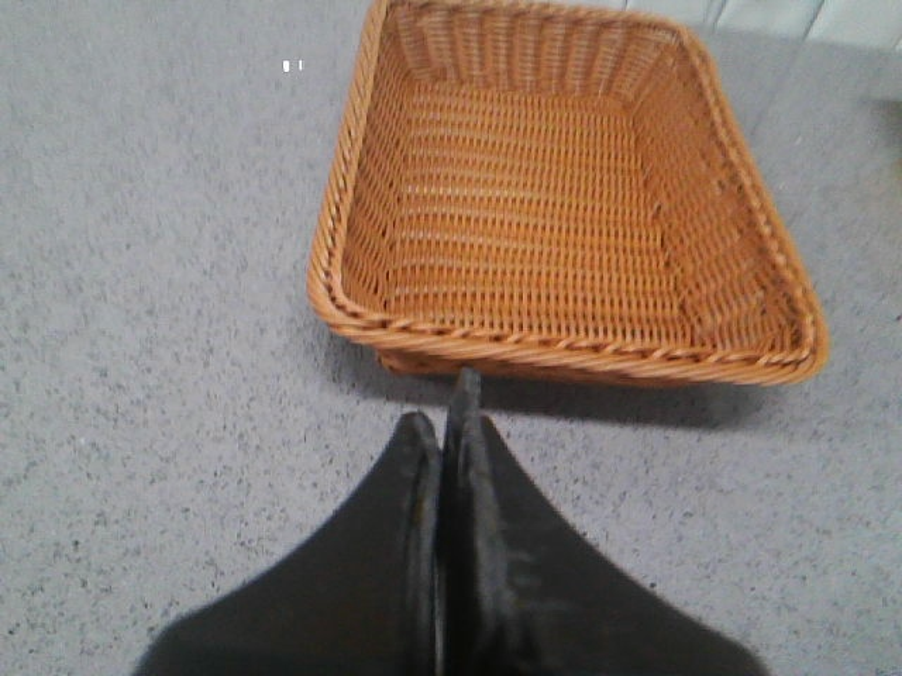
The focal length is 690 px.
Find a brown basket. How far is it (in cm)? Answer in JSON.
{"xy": [550, 210], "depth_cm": 44.4}
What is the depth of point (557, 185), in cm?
46.5
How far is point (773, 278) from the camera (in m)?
0.356
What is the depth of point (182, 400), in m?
0.338
